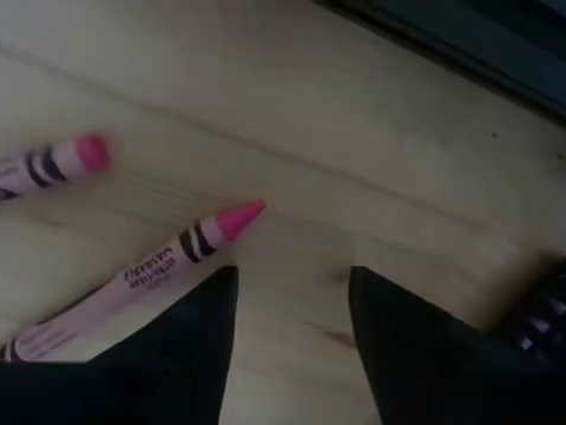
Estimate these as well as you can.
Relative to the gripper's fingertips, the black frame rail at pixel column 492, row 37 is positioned 4 cm right, 6 cm up and 0 cm back.
